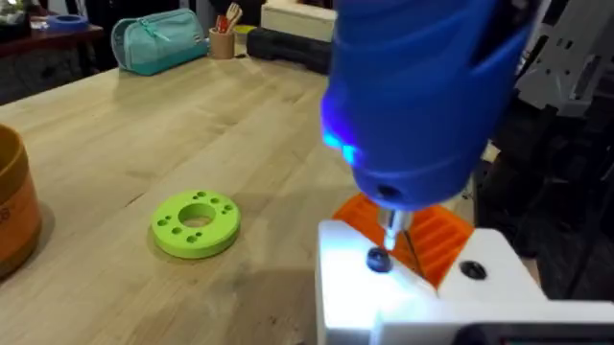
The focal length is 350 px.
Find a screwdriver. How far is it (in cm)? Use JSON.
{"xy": [421, 86], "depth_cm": 9.4}
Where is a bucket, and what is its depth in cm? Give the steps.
Location: (14, 216)
Endpoints: (21, 138), (21, 265)
Span in pixels = 265 - 138 = 127 px
Real span ≈ 11.2 cm
Distance = focal length × real span / span in pixels = 350 × 11.2 / 127 = 30.9 cm
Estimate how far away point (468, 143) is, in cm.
10.7
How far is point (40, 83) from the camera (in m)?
2.195
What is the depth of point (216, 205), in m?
0.379
